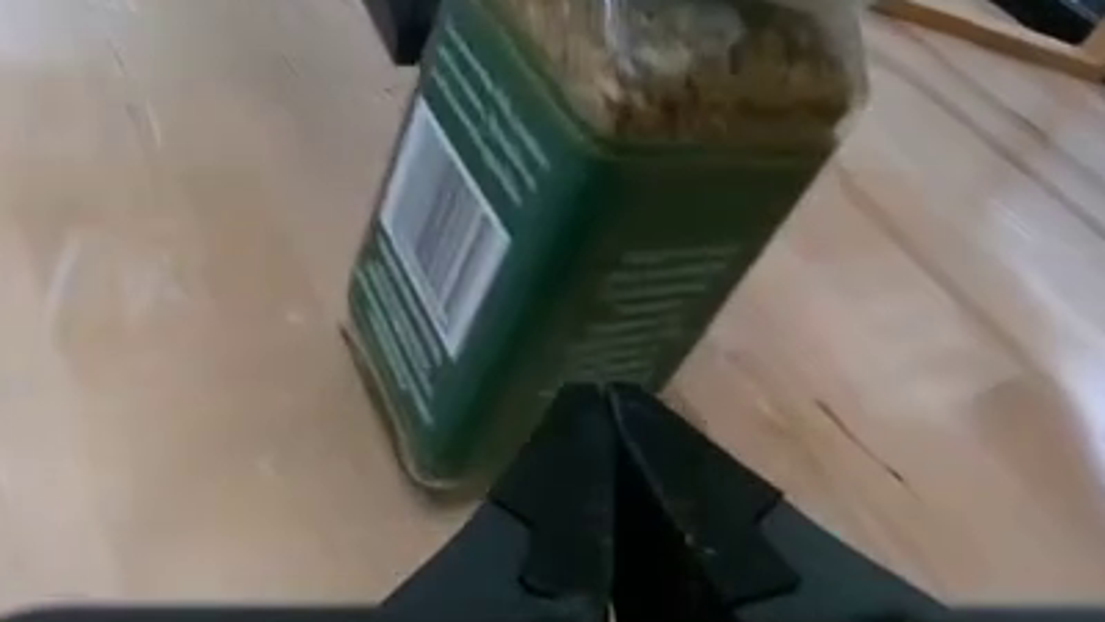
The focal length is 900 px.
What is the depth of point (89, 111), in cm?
17.8
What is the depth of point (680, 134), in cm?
9.6
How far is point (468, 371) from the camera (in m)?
0.121
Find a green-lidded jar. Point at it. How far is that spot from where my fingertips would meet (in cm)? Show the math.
Where the fingertips would meet: pixel (611, 429), depth ~ 10.9 cm
Green-lidded jar: pixel (645, 78), depth ~ 9.3 cm
Forward = object depth - fingertip depth = 9.3 - 10.9 = -1.6 cm
Right of the fingertips ~ 0.2 cm
Down from the fingertips ~ -3.9 cm
Straight-line distance = sqrt(forward**2 + right**2 + down**2) = sqrt((-1.6)**2 + 0.2**2 + (-3.9)**2) = 4.2 cm
